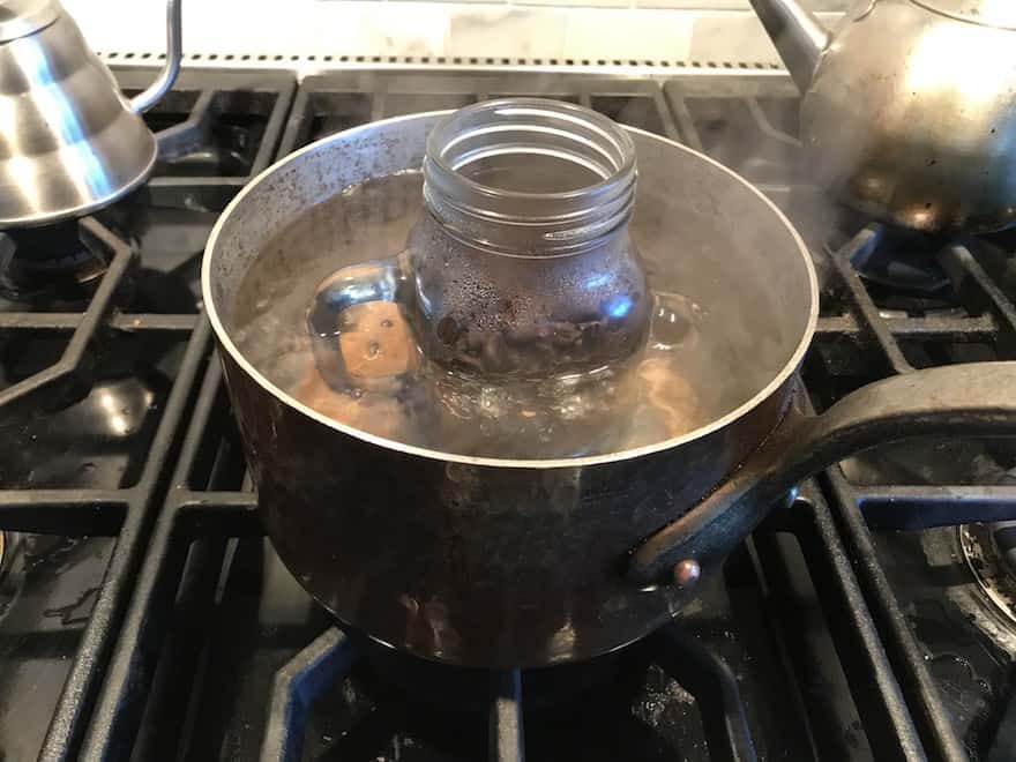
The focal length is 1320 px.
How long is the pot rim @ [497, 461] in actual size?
Roughly 7.2 inches.
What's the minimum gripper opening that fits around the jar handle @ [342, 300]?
Roughly 1.3 inches.
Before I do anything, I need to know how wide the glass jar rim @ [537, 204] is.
Roughly 2.9 inches.
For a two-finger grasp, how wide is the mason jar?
Roughly 4.1 inches.
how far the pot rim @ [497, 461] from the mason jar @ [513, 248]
Roughly 4.0 inches.
